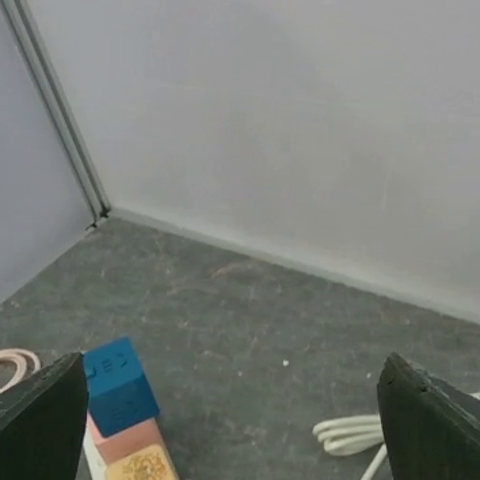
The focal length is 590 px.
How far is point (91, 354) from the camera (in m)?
0.55
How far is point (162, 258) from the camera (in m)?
0.90
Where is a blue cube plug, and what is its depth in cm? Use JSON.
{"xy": [124, 404], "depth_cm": 53.2}
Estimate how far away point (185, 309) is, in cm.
80.1
